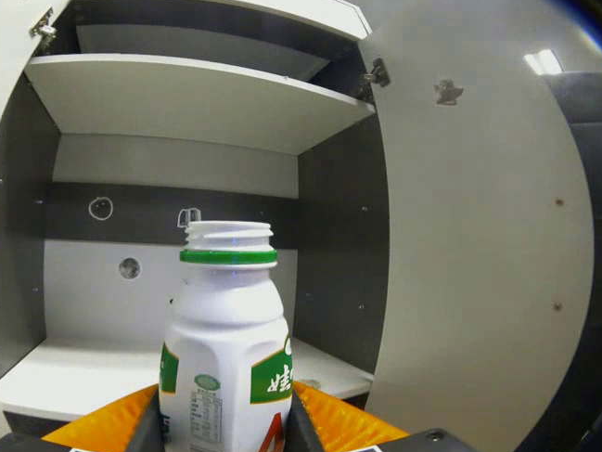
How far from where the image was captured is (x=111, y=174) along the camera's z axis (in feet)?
1.50

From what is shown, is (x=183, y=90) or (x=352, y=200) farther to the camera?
(x=352, y=200)

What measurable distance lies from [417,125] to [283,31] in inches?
11.73

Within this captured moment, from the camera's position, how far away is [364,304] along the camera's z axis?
434mm

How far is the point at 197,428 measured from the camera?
0.09 meters

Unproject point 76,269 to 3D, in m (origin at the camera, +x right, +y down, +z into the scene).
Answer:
(-0.389, 0.085, 0.407)

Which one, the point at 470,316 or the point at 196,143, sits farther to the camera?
the point at 196,143

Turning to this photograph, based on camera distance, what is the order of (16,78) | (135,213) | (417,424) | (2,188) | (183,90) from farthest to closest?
(135,213) → (183,90) → (417,424) → (2,188) → (16,78)

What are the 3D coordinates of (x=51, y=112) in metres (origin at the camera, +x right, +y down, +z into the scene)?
(-0.384, -0.227, 0.322)

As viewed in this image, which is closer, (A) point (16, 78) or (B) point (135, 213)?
(A) point (16, 78)

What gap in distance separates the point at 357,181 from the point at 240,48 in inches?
13.94

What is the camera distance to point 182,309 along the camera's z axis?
95 millimetres

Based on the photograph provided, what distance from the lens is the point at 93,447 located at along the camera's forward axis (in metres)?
0.05

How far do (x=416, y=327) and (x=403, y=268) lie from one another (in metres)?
0.08

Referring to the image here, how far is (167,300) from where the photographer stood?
1.601 feet

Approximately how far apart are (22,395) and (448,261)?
51.1 centimetres

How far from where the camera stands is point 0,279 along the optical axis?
203 mm

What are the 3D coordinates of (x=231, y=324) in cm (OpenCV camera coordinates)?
(-2.2, 3.8, 9.3)

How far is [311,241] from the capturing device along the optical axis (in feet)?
1.93

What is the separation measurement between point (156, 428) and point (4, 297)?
1.029ft

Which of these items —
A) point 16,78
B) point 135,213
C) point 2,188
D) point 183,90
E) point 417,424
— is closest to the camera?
point 16,78

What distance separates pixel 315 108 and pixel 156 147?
12.23 inches

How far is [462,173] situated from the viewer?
11.63 inches
